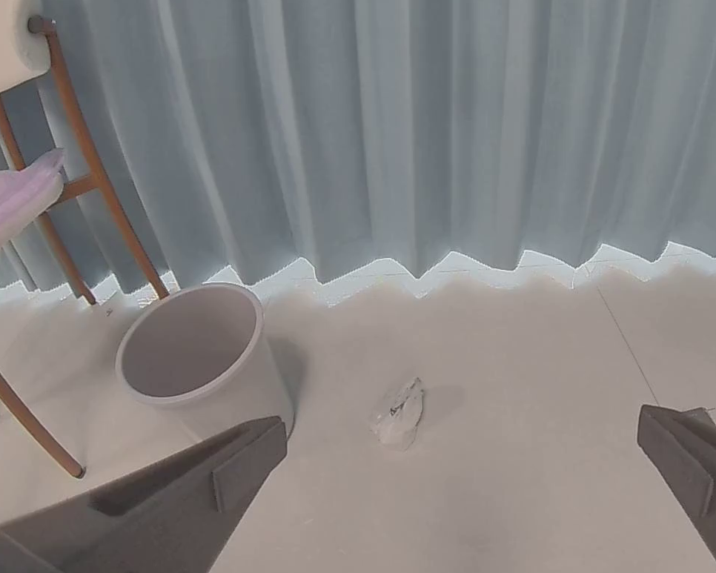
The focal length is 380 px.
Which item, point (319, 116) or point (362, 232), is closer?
point (319, 116)

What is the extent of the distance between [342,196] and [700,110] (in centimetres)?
77.1

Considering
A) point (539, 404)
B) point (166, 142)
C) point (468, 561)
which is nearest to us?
point (468, 561)

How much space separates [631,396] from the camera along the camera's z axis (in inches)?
21.66

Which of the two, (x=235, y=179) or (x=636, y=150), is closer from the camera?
(x=636, y=150)

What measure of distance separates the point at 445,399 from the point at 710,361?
20.96 inches

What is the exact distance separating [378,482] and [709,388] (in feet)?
2.01

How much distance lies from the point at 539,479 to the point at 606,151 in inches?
23.97

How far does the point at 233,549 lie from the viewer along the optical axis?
1.731ft

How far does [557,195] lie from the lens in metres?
0.71

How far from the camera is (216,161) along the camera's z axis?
0.76m

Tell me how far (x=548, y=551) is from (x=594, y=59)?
31.41 inches

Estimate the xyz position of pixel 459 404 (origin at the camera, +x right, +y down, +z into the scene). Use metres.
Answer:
(0.168, 0.207, 0.639)

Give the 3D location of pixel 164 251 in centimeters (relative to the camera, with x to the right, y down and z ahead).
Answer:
(-46.2, -7.3, 90.0)

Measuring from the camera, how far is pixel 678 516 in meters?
0.39

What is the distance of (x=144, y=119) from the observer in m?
0.74

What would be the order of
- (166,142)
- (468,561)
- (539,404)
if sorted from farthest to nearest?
1. (166,142)
2. (539,404)
3. (468,561)

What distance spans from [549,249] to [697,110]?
1.464 ft

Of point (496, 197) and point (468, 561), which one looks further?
point (496, 197)

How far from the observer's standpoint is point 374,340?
2.603 feet

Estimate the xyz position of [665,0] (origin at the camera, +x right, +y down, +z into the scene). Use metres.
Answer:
(0.499, -0.491, 0.397)

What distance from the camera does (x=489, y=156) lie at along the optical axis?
2.280 feet

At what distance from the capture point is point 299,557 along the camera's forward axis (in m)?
0.51
